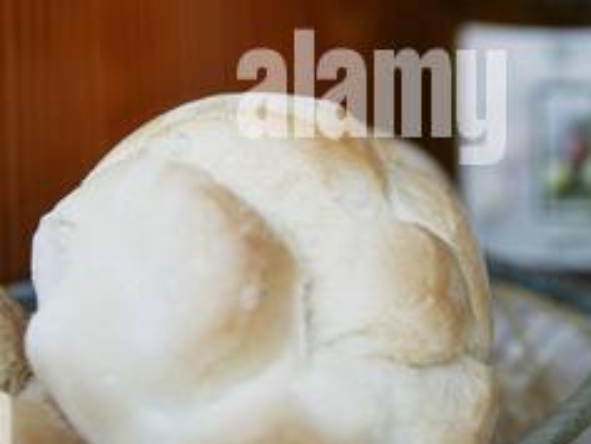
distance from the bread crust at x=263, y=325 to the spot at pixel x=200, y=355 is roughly 2 cm
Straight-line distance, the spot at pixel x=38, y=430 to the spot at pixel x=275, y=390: 6 cm.
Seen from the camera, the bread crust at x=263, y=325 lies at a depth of 62 cm.
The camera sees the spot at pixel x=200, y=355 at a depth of 61 cm.
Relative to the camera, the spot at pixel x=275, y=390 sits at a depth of 62 cm.
